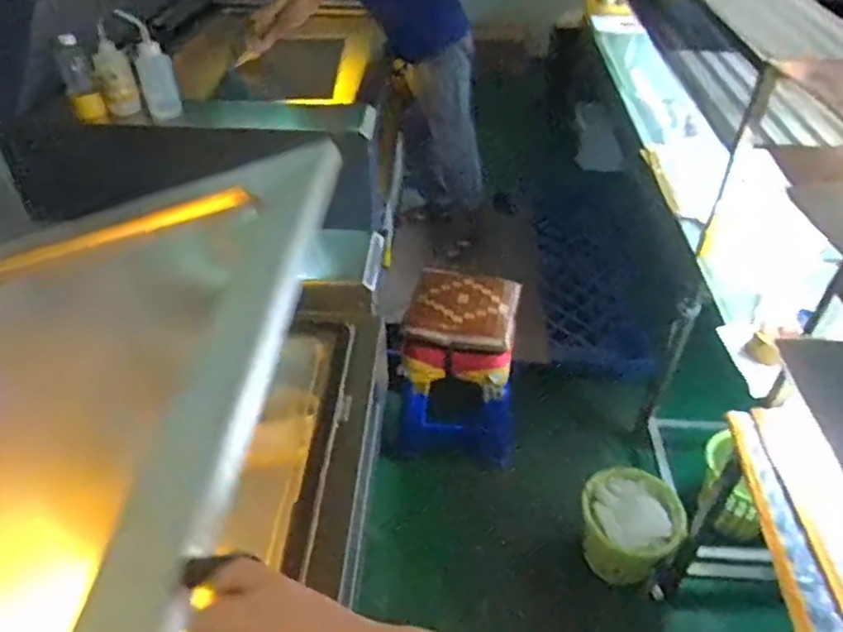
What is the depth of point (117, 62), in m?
1.548
